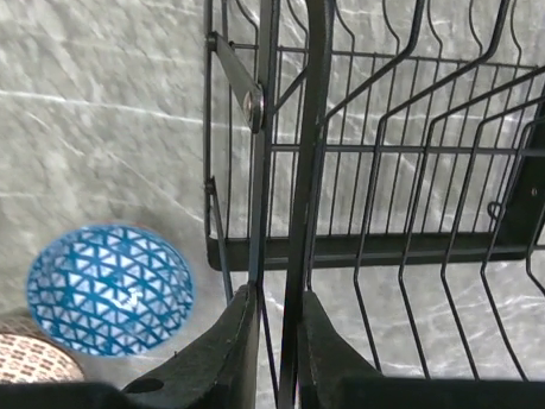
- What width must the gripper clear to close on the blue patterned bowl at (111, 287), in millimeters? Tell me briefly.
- For the blue patterned bowl at (111, 287), the width is 117 mm.
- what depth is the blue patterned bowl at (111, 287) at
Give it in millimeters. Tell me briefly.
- In this image, the depth of the blue patterned bowl at (111, 287) is roughly 359 mm.
